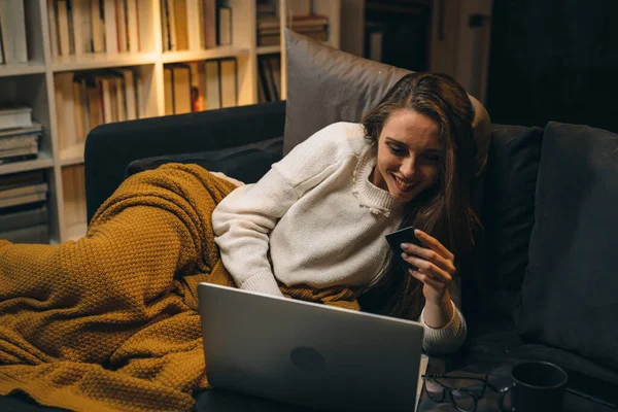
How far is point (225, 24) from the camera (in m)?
3.133
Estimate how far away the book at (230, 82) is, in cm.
317.8
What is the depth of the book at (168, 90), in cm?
303.3
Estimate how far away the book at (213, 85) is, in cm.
314.3
